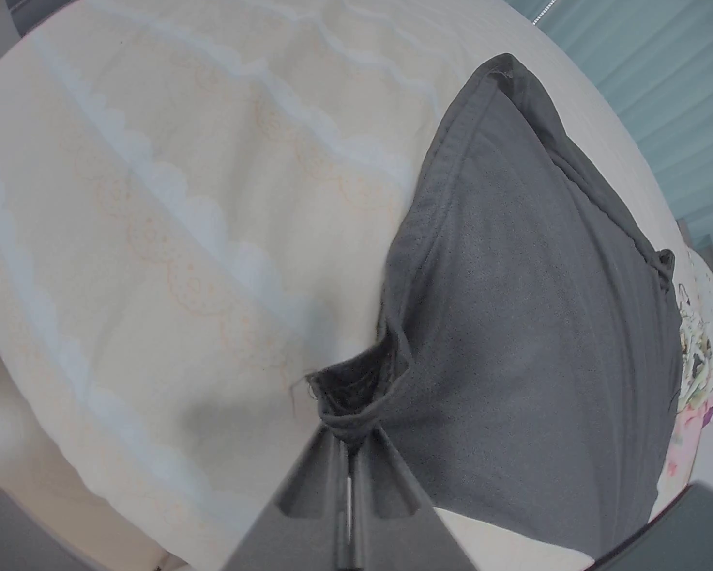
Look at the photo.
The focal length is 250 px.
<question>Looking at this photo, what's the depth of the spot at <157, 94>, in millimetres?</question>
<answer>Approximately 89 millimetres.</answer>
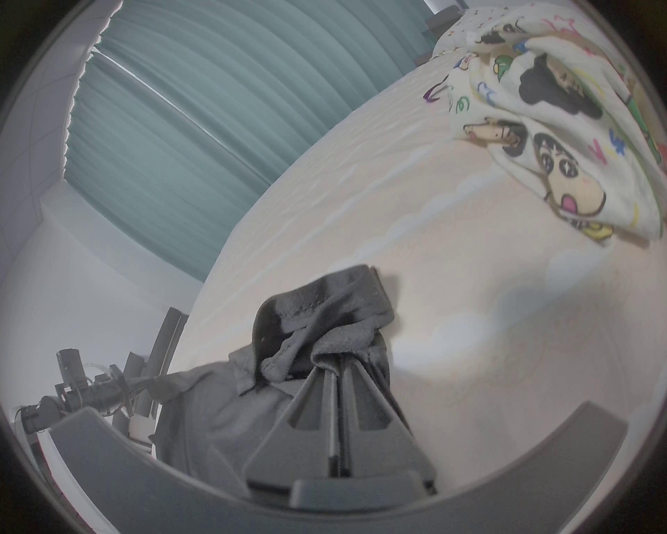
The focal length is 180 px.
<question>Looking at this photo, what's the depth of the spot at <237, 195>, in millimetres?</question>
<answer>Approximately 1314 millimetres.</answer>
